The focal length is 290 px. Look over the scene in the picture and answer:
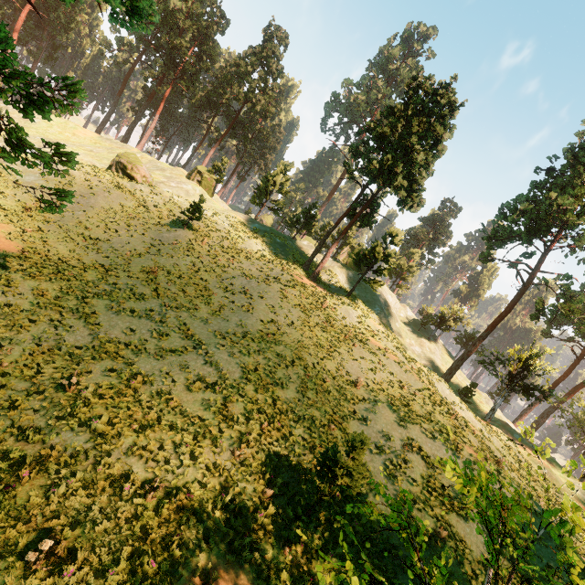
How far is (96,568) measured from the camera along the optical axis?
6.70 metres

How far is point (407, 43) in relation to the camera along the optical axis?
7169cm

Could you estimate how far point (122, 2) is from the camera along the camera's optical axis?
774 centimetres

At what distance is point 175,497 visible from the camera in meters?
9.02

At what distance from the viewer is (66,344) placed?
1337cm

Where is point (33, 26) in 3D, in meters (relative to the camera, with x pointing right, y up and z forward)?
(-52.57, 54.06, 59.34)

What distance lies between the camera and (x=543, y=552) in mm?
12984

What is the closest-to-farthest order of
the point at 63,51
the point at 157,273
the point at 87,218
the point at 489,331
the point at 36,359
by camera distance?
the point at 36,359, the point at 157,273, the point at 87,218, the point at 489,331, the point at 63,51

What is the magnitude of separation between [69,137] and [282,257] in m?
45.6

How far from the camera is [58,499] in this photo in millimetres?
7754

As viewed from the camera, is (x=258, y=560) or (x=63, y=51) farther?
(x=63, y=51)

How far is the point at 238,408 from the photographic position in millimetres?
13000

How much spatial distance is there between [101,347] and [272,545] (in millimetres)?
11146

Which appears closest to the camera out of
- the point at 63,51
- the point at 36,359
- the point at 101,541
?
the point at 101,541

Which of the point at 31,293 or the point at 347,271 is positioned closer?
the point at 31,293

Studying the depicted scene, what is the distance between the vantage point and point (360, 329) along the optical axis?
27031 mm

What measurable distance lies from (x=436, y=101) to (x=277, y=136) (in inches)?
1823

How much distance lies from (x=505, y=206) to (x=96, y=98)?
97.6 meters

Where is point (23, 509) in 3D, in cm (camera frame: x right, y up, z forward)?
(-665, -536, 723)

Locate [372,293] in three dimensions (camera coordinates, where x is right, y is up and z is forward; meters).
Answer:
(11.49, -0.20, 42.03)

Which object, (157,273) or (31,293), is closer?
(31,293)

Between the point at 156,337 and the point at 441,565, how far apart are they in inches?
567

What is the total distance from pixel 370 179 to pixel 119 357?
27.4 metres
